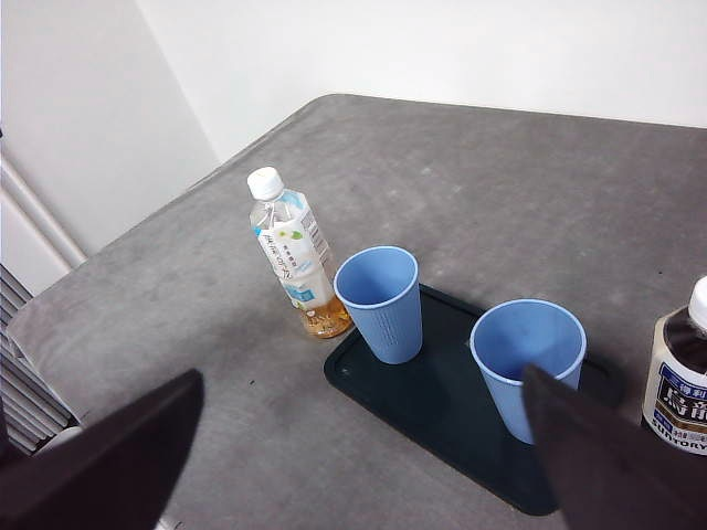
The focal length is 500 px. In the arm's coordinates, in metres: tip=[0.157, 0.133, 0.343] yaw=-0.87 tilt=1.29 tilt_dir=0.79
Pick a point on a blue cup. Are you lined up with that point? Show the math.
Blue cup: at (377, 286)
Where the gripper would land if lowered vertically: below the image
Offset right in the image ≈ -0.053 m
Offset up in the image ≈ 0.317 m
Image right, in the arm's axes = (cos(yaw), sin(yaw)) = (cos(-0.87), sin(-0.87)) = (0.645, -0.764)
Image up, in the arm's axes = (-sin(yaw), cos(yaw)) = (0.764, 0.645)
Move = offset right * image right + offset up * image up = -0.053 * (0.645, -0.764) + 0.317 * (0.764, 0.645) = (0.208, 0.245) m
Target = tip + move = (0.157, 0.133) + (0.208, 0.245) = (0.365, 0.378) m
Distance to move = sqrt(0.208^2 + 0.245^2) = 0.321 m
Lined up (within 0.02 m)? 0.321 >= 0.02, so no
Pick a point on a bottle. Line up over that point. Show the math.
Bottle: at (295, 247)
Where the gripper would land if lowered vertically: below the image
Offset right in the image ≈ -0.112 m
Offset up in the image ≈ 0.304 m
Image right, in the arm's axes = (cos(yaw), sin(yaw)) = (cos(-0.87), sin(-0.87)) = (0.645, -0.764)
Image up, in the arm's axes = (-sin(yaw), cos(yaw)) = (0.764, 0.645)
Move = offset right * image right + offset up * image up = -0.112 * (0.645, -0.764) + 0.304 * (0.764, 0.645) = (0.160, 0.282) m
Target = tip + move = (0.157, 0.133) + (0.160, 0.282) = (0.317, 0.415) m
Distance to move = sqrt(0.160^2 + 0.282^2) = 0.324 m
Lined up to begin with (within 0.02 m)? 0.324 >= 0.02, so no
